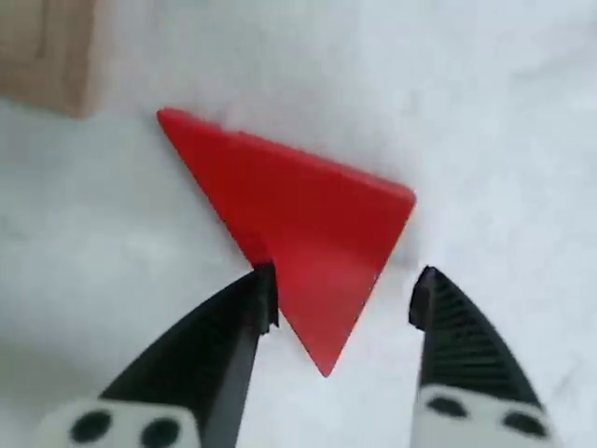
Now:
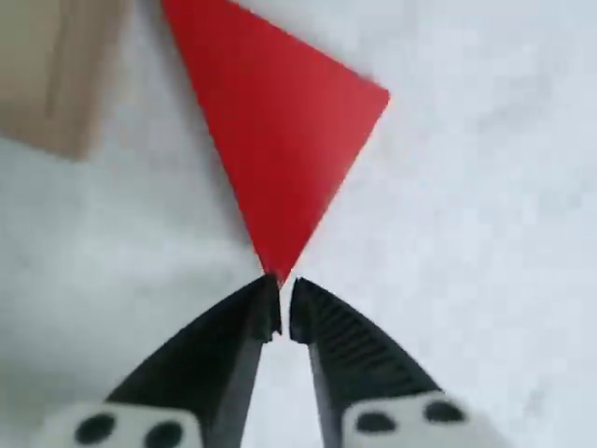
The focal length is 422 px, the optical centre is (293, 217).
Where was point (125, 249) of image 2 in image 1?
[118, 233]
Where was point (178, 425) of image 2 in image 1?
on the gripper
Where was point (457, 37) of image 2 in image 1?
out of view
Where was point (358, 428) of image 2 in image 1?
on the gripper
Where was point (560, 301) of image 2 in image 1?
out of view
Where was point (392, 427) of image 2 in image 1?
on the gripper
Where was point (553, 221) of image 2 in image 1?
out of view
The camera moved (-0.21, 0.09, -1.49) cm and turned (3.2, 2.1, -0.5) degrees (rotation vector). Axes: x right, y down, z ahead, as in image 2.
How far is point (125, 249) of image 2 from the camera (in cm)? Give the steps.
Same point in image 1: (118, 233)
Lens distortion: small
With the camera's turn undone = (118, 233) rotated by (-3.2, -2.1, 0.5) degrees = (99, 256)
Shift in x = 99 − 125 = -26 px
Pixels from centre = 99 − 293 = -194 px
Depth = (focal length × move right − pixels from centre × move ahead) / shift = (422 × (-0.21) − (-194) × (-1.49)) / (-26) = (-88.62 − 289.06) / (-26) = -377.68 / (-26) = 14.5 cm
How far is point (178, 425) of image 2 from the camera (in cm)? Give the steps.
Same point in image 1: it moves with the camera, so can't triangulate
Estimated depth ≈ 7.2 cm
